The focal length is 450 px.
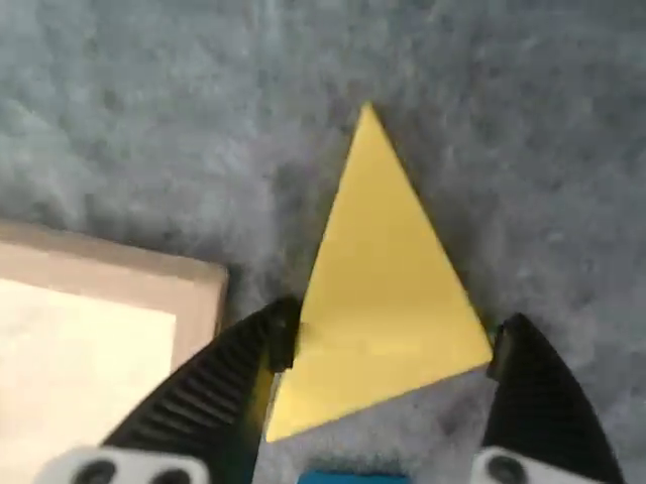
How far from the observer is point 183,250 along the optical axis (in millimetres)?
111

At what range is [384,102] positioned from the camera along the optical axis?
0.095m

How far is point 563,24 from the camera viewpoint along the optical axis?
88 millimetres

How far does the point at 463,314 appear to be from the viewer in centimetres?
11.1

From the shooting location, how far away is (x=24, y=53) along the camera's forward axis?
0.306 ft

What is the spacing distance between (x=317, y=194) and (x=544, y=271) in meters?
0.058

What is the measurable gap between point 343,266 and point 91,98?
0.066 meters

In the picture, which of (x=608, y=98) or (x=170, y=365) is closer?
(x=608, y=98)

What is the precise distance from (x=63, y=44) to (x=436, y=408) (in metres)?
0.128

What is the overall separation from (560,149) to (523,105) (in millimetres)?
13

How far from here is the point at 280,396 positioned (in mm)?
125

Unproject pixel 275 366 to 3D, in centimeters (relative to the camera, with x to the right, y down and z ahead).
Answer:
(-1.4, 3.0, 10.9)

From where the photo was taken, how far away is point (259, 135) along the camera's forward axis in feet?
0.324

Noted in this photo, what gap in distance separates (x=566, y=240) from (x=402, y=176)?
0.043 metres

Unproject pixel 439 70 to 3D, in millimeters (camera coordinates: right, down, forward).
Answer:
(21, -35, 92)

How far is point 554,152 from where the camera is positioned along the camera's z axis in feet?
0.322

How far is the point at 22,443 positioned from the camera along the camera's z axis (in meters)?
0.137

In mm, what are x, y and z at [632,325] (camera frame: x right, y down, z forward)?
(76, 21, 115)

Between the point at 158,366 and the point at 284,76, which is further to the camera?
the point at 158,366
